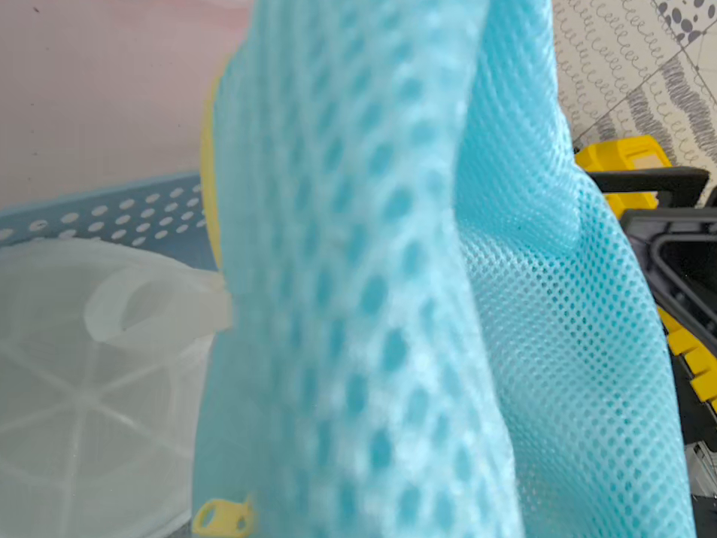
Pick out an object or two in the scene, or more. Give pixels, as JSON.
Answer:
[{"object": "white mesh bag", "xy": [23, 382]}]

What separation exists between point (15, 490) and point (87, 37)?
13.21 inches

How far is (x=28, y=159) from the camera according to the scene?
409 mm

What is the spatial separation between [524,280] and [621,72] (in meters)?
0.667

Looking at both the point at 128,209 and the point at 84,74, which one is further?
the point at 84,74

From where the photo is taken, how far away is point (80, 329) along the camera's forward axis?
0.332 metres

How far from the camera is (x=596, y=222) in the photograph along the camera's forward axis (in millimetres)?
119

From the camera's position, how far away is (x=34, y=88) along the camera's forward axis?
1.425 feet

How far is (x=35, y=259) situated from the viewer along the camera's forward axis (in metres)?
0.321

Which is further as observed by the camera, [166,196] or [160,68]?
[160,68]

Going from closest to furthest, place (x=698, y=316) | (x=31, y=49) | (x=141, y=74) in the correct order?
(x=698, y=316), (x=31, y=49), (x=141, y=74)

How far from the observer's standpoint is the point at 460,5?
0.172 ft

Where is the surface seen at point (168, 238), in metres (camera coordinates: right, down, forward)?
(-0.130, -0.021, 0.415)

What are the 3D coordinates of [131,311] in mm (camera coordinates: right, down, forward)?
(-127, 24, 341)

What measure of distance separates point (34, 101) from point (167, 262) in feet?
0.579

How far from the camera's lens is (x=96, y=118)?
0.447 m

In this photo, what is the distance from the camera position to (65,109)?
438mm

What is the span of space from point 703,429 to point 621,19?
510 mm
